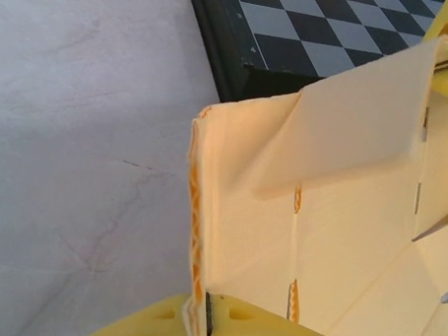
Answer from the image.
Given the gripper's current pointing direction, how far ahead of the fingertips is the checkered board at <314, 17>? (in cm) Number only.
27.6

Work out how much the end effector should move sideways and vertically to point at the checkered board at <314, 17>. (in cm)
9.5 right; 4.7 up

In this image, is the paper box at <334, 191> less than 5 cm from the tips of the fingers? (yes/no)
no

